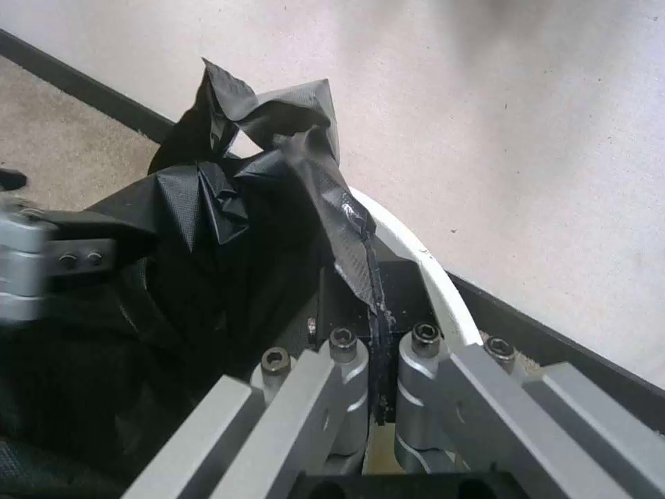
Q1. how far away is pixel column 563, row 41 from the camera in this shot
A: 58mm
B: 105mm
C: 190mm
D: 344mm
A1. D

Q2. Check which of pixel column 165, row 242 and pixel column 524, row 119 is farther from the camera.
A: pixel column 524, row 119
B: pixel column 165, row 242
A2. A

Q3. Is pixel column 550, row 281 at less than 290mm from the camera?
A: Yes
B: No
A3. B

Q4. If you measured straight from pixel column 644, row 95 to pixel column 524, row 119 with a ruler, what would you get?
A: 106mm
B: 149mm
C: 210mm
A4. A

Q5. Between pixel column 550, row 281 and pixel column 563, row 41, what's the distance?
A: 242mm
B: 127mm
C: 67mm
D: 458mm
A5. A

